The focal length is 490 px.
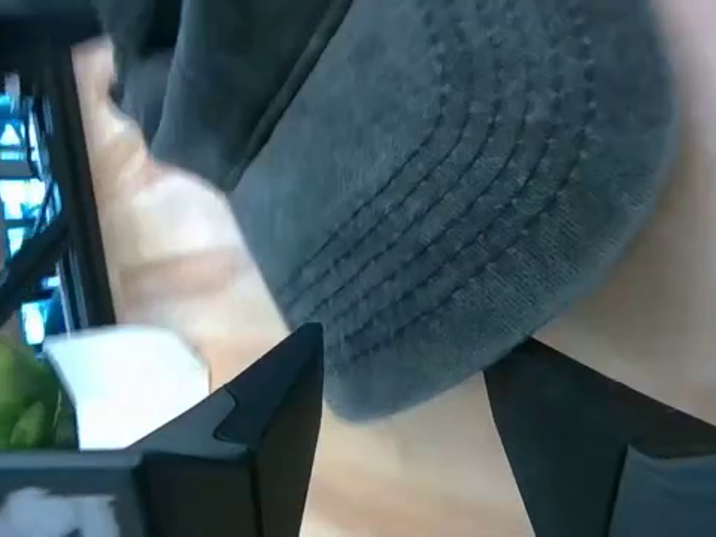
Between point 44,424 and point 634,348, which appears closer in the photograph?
point 634,348

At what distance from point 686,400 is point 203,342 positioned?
0.767 feet

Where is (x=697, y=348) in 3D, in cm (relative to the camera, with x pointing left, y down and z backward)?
(-6.8, 1.6, -9.5)

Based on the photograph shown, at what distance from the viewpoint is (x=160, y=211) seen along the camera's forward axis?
29.2cm

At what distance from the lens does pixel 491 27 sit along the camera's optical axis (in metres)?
0.107

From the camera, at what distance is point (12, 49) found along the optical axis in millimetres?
202

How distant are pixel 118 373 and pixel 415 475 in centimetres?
17.0

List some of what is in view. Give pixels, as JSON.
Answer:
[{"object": "stitched brim", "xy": [490, 224]}]

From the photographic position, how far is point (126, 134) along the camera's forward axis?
1.039 ft

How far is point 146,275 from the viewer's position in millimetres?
327

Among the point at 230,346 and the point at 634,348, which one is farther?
the point at 230,346

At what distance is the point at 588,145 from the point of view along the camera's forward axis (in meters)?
0.095

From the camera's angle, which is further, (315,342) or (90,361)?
(90,361)

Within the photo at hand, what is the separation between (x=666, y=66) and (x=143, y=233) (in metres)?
0.303

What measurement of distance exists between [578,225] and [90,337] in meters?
0.259

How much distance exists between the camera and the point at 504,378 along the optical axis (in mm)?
93

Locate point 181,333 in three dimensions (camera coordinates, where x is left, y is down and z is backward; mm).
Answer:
(108, 40, -297)

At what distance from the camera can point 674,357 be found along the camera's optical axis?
0.098m
